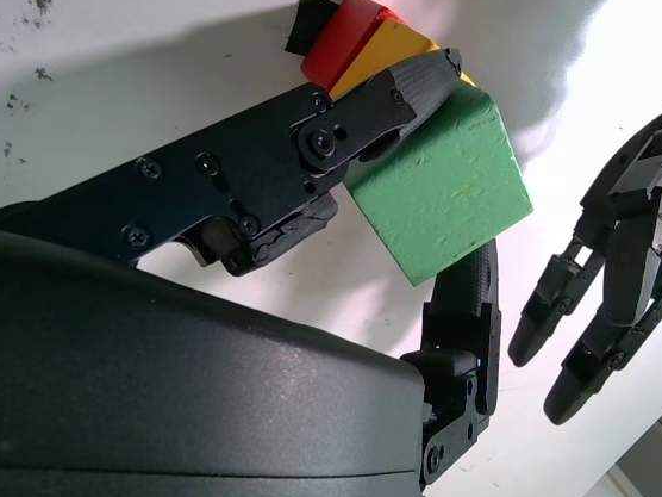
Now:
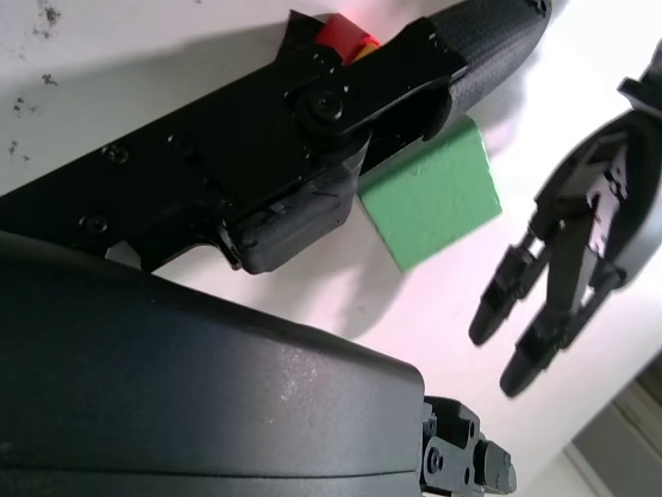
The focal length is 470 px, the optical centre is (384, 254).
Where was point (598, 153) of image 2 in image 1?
[654, 146]
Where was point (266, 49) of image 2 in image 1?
[275, 35]
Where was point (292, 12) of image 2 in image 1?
out of view
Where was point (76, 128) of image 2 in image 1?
[74, 126]
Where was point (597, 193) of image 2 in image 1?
[657, 187]
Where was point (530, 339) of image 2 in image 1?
[579, 357]
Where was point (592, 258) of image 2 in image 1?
[655, 261]
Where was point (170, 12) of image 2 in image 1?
out of view
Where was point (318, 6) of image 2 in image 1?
out of view
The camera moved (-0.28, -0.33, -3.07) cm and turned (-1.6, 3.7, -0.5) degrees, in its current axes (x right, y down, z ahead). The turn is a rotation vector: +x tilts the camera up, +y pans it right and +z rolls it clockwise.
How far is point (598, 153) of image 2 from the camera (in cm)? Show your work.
In image 1: (654, 146)
Lens distortion: small
With the camera's turn undone = (654, 146) rotated by (1.6, -3.7, 0.5) degrees = (618, 138)
Parallax in x = 618 - 598 = 20 px
Pixels from centre = 618 - 384 = 234 px
Depth = (focal length * move right - pixels from centre * move ahead) / parallax = (470 * (-0.28) - 234 * (-3.07)) / 20 = (-131.6 - (-718.38)) / 20 = 586.78 / 20 = 29.3 cm
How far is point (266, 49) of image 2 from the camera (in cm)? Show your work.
In image 1: (275, 35)
Lens distortion: small
With the camera's turn undone = (275, 35) rotated by (1.6, -3.7, 0.5) degrees = (243, 14)
Parallax in y = 14 - 49 = -35 px
Pixels from centre = 14 - 254 = -240 px
Depth = (focal length * move down - pixels from centre * move ahead) / parallax = (470 * (-0.33) - (-240) * (-3.07)) / (-35) = (-155.1 - 736.8) / (-35) = -891.9 / (-35) = 25.5 cm
